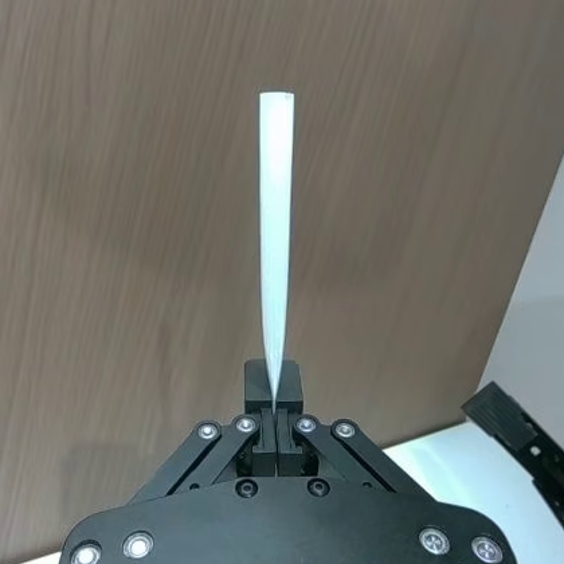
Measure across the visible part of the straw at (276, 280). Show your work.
Physical size ≈ 9.1 cm
Edges: (276, 91), (276, 395)
Apparent size = 395 − 91 = 304 px
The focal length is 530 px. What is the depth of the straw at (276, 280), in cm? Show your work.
Distance from the camera = focal length × physical size ÷ apparent size = 530 × 9.1 ÷ 304 = 15.9 cm
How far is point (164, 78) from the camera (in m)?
0.310
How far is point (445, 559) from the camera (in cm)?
11.1
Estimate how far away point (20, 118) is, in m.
0.268
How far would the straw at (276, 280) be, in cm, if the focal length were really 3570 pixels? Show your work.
Distance from the camera = focal length × physical size ÷ apparent size = 3570 × 9.1 ÷ 304 = 106.9 cm
